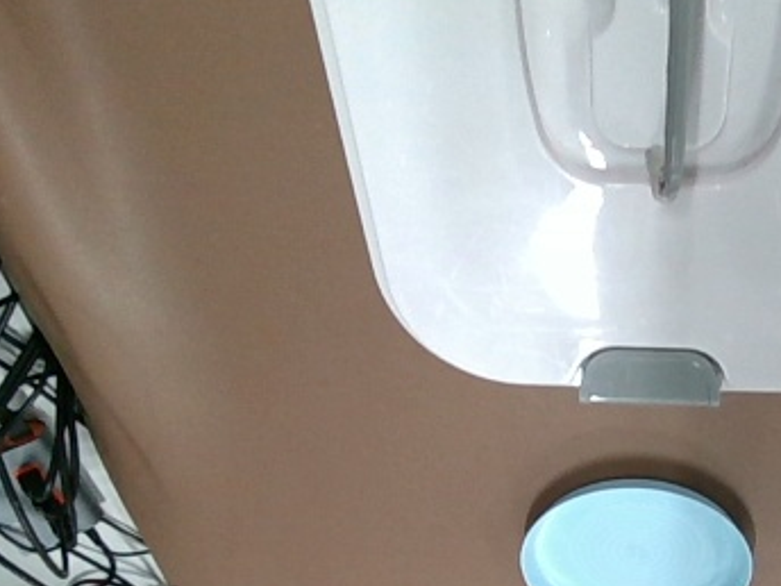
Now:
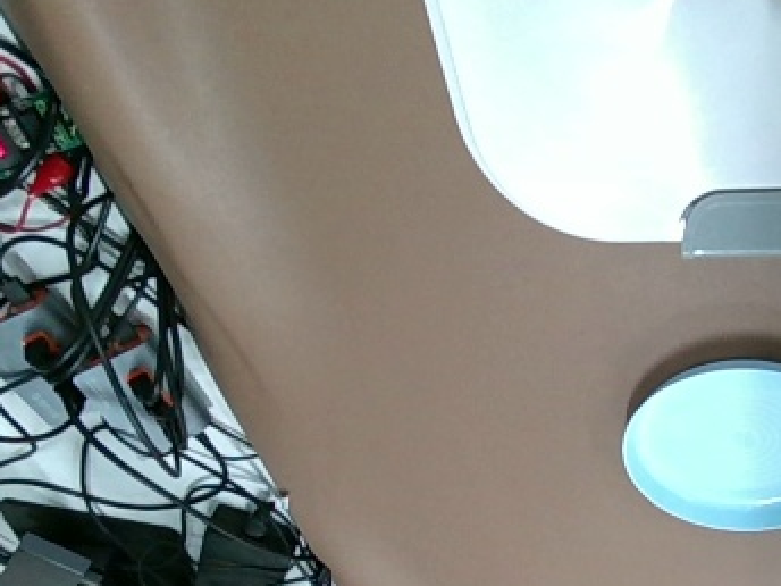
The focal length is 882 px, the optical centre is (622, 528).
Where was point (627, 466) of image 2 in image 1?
[525, 573]
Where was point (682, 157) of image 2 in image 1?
[581, 318]
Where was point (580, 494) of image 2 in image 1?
out of view
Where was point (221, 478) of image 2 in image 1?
[108, 572]
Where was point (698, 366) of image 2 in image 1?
[594, 484]
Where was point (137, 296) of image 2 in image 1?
[35, 393]
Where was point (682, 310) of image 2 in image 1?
[580, 431]
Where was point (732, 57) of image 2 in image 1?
[626, 240]
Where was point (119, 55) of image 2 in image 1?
[40, 173]
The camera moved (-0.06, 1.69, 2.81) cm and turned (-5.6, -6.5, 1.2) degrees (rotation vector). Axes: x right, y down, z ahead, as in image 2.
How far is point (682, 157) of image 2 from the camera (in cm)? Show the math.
In image 1: (581, 318)
Lens distortion: small
Corrected for the turn = (581, 318) rotated by (5.6, 6.5, -1.2) degrees = (676, 224)
Shift in y = 224 − 157 = 67 px
Pixels from centre = 224 − 528 = -304 px
Depth = (focal length × move down − pixels from centre × move ahead) / shift = (882 × 1.69 − (-304) × 2.81) / 67 = (1490.58 − (-854.24)) / 67 = 2344.82 / 67 = 35.0 cm
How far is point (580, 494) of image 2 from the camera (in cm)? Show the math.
In image 1: out of view, so can't triangulate
Depth by eye ≈ 76.6 cm
